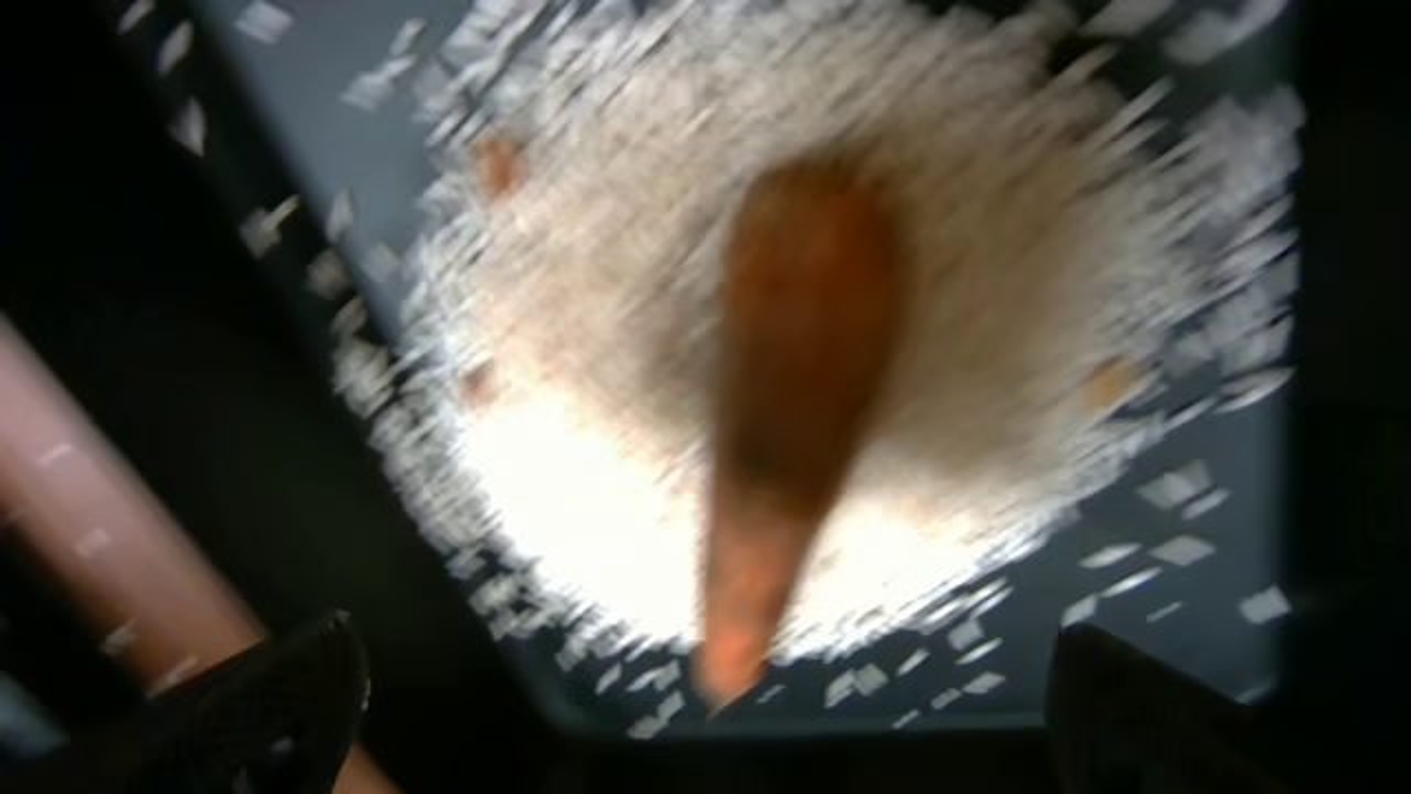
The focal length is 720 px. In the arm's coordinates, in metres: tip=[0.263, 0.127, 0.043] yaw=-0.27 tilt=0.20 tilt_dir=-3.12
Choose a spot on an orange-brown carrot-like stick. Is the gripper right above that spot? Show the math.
Orange-brown carrot-like stick: pixel (810, 254)
Going straight down, the gripper lands at: (752, 455)
Error right in the picture ≈ 0.009 m
Error up in the picture ≈ 0.044 m
Picture right, in the arm's axes = (cos(yaw), sin(yaw)) = (cos(-0.27), sin(-0.27)) = (0.964, -0.267)
Picture up, in the arm's axes = (-sin(yaw), cos(yaw)) = (0.267, 0.964)
Move = error right × picture right + error up × picture up = 0.009 × (0.964, -0.267) + 0.044 × (0.267, 0.964) = (0.020, 0.040) m
Target = tip + move = (0.263, 0.127) + (0.020, 0.040) = (0.283, 0.167) m
Length of the move = √(0.020² + 0.040²) = 0.045 m
Lined up (within 0.02 m)? 0.045 ≥ 0.02, so no
